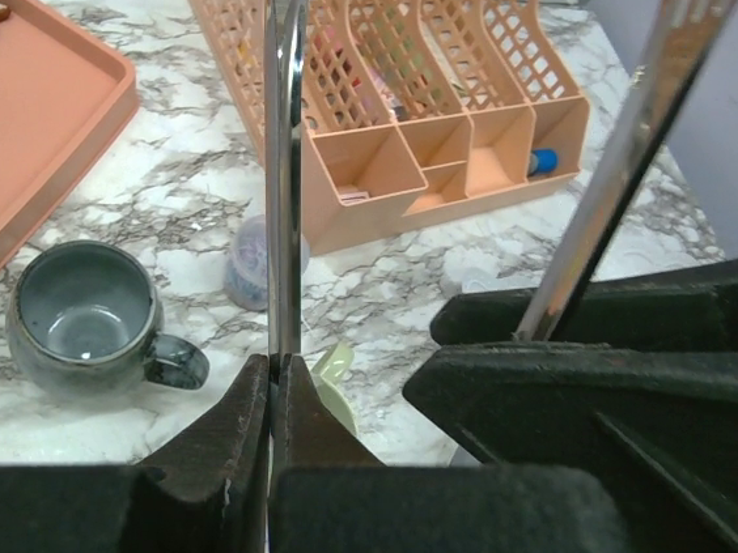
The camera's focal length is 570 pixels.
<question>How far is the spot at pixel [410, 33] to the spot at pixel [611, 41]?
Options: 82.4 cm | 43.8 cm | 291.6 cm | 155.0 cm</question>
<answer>43.8 cm</answer>
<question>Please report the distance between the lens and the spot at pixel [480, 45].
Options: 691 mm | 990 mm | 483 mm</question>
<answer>691 mm</answer>
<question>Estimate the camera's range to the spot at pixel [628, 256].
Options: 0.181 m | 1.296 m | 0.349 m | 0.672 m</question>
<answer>0.672 m</answer>
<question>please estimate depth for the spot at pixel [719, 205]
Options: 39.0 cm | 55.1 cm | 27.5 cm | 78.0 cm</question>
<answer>78.0 cm</answer>
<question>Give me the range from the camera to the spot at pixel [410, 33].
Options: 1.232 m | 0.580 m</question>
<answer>0.580 m</answer>
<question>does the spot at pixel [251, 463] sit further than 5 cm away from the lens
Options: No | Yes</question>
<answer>Yes</answer>
